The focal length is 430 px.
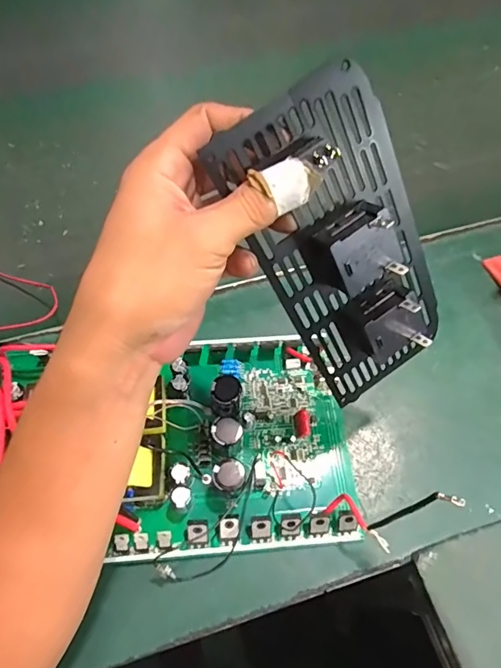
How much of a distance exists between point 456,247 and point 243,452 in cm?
32.1

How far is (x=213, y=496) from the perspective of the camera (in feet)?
1.147

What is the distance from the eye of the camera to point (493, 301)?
0.443 metres

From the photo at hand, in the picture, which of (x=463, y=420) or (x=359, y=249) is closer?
(x=359, y=249)

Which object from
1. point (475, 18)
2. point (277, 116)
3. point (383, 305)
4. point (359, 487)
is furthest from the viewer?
point (475, 18)

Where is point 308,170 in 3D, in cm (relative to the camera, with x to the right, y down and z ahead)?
(2.6, -7.4, 19.7)

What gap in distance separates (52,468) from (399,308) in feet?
0.651

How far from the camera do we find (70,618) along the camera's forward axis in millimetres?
253

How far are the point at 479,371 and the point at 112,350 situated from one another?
353mm

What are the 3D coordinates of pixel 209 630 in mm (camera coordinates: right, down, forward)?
(-30, 214, 312)

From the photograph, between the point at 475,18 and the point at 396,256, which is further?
the point at 475,18

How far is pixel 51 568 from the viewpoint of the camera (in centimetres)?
21.9

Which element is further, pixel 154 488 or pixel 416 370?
pixel 416 370

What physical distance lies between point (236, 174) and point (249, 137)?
17 mm

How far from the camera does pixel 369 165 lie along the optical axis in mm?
227

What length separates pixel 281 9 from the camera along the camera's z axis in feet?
2.840

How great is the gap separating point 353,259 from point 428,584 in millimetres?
260

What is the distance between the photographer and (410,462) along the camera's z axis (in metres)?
0.370

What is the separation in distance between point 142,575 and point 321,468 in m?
0.162

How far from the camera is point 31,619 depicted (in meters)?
0.222

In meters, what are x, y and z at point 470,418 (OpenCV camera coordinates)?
(0.195, 0.075, 0.384)

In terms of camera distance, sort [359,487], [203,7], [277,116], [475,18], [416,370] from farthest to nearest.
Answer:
[203,7] > [475,18] > [416,370] > [359,487] > [277,116]

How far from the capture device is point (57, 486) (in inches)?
8.08
